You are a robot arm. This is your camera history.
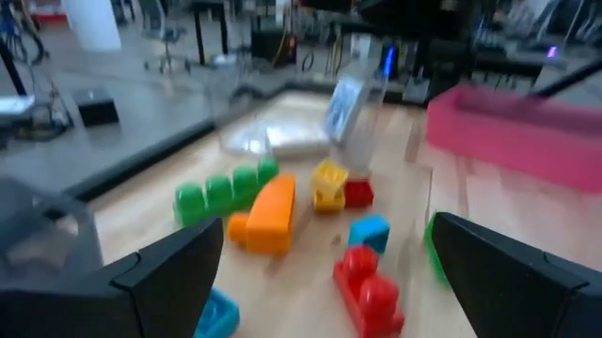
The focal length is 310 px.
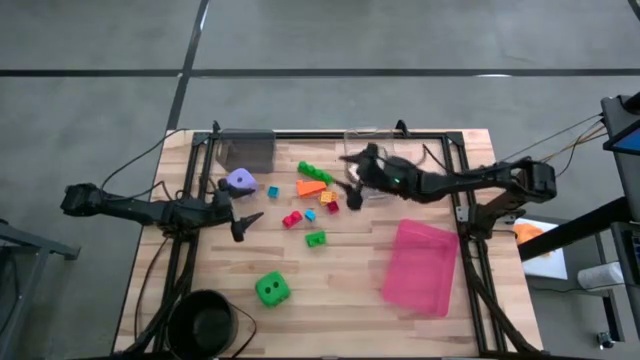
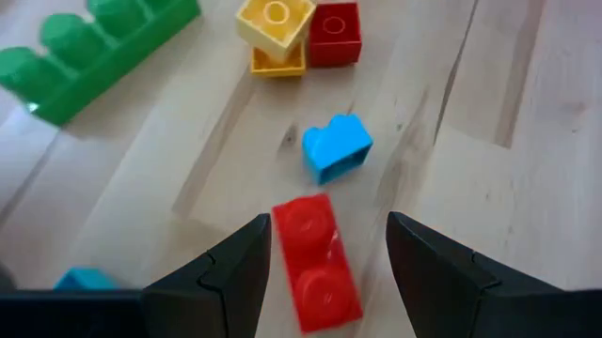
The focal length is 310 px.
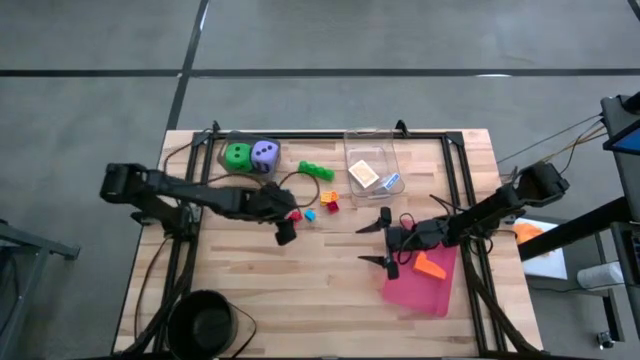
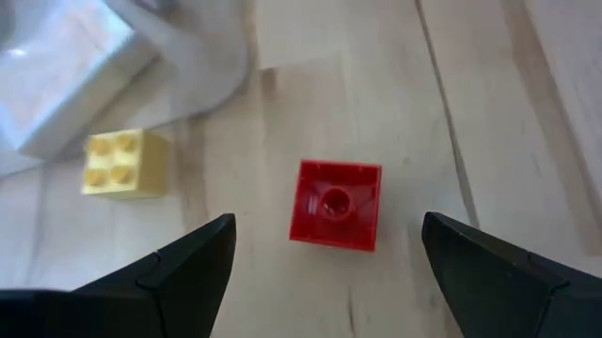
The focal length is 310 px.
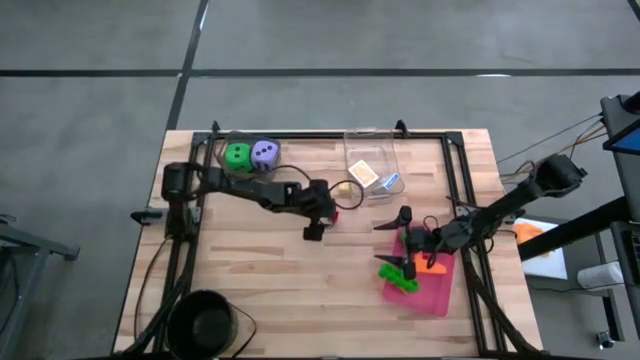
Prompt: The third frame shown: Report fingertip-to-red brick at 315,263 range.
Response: I estimate 3.5 cm.

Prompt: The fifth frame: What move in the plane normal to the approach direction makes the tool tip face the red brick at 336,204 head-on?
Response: 0.2 cm to the right and 0.4 cm up, roughly.

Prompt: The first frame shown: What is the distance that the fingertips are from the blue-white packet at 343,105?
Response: 40.3 cm away.

